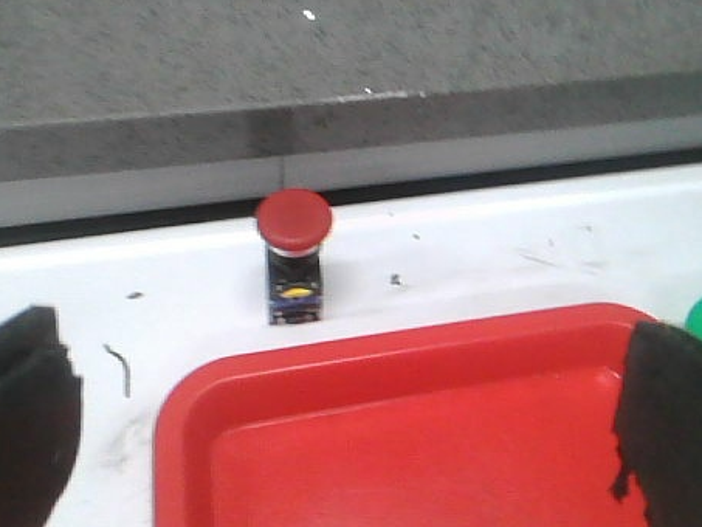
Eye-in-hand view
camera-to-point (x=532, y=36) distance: 442 mm
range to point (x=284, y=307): 408 mm
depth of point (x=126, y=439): 380 mm
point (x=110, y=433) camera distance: 381 mm
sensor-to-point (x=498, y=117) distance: 431 mm
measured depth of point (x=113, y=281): 436 mm
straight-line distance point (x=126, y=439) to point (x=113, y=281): 97 mm
